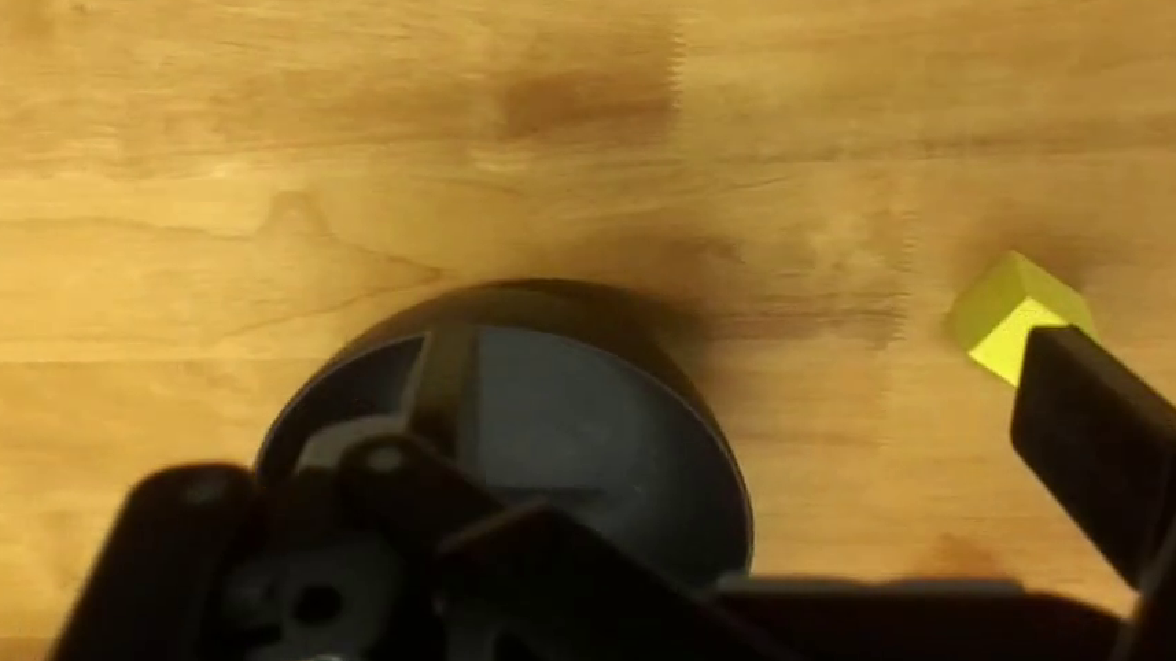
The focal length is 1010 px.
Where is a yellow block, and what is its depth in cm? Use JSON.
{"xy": [1018, 301], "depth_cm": 33.4}
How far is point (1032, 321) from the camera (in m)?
0.33
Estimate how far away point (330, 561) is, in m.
0.11
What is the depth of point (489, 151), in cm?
35.1
